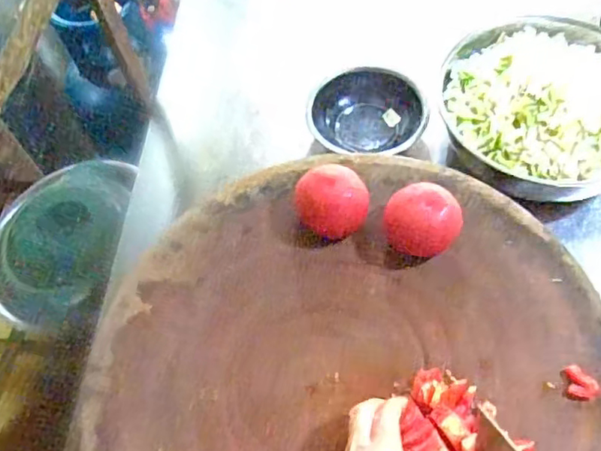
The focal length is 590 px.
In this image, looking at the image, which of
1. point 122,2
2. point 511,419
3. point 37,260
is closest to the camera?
point 511,419

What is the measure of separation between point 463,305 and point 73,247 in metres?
0.573

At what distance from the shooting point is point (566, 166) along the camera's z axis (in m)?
0.613

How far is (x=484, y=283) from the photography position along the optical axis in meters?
0.565

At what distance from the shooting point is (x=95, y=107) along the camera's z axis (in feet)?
4.096

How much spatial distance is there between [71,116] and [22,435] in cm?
65.0

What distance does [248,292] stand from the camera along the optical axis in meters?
0.574

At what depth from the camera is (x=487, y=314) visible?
55.1cm

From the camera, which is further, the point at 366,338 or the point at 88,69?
the point at 88,69

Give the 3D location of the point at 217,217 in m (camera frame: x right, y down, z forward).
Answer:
(-0.086, -0.008, 0.614)

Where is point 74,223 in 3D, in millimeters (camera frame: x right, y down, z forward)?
(-322, -3, 860)

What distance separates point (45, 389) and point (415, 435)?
602 millimetres

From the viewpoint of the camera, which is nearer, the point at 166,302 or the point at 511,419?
the point at 511,419

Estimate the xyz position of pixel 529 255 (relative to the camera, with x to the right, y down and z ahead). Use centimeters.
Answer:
(22.4, 2.9, 56.0)

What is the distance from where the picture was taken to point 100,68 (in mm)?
1226

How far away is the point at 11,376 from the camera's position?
863mm

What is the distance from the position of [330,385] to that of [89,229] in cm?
49.0

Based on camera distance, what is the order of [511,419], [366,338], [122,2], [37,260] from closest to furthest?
[511,419] < [366,338] < [37,260] < [122,2]

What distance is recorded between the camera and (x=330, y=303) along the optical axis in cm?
56.2

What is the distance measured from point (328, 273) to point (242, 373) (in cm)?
12.4

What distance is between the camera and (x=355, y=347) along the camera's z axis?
0.548 m

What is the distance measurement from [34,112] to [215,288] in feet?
2.636

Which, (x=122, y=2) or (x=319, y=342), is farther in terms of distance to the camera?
(x=122, y=2)
